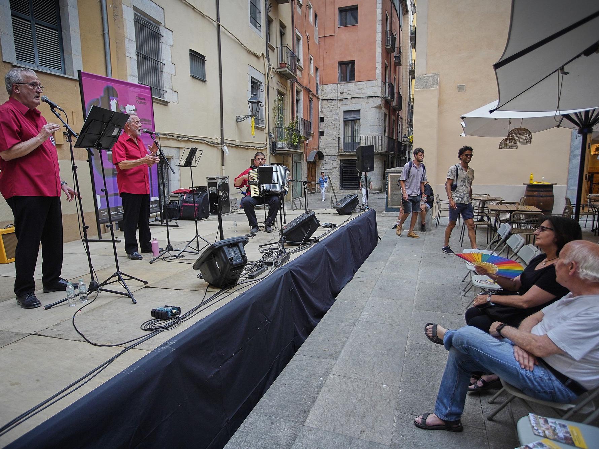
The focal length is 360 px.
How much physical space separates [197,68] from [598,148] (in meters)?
11.6

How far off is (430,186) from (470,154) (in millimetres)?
2500

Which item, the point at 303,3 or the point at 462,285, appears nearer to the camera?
the point at 462,285

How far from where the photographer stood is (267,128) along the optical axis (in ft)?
49.7

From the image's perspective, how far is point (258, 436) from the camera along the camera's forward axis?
2.09 meters

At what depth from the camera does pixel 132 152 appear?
438cm

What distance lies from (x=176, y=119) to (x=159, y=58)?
144cm

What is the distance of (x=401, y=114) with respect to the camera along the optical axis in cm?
3448

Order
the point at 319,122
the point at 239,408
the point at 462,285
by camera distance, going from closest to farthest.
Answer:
the point at 239,408
the point at 462,285
the point at 319,122

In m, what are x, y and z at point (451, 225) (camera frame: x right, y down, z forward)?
(2.46, 0.02, 5.90)

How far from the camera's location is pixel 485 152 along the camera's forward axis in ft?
31.3

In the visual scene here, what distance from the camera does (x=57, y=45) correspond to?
6.01 metres

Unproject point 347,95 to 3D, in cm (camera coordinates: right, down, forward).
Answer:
(311, -842, 2371)

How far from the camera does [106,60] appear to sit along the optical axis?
6.76 m

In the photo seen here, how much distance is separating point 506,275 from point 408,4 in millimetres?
38637

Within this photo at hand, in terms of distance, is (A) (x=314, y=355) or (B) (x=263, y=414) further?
(A) (x=314, y=355)

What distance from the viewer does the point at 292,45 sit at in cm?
1731

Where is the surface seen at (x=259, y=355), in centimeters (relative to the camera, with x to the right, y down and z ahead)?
(-32, 104, 286)

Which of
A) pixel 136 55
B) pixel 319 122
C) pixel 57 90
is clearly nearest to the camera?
pixel 57 90

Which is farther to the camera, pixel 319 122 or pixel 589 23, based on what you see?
pixel 319 122

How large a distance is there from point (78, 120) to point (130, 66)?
6.37 ft

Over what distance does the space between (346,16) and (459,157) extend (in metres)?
21.5

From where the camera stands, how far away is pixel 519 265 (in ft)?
10.2
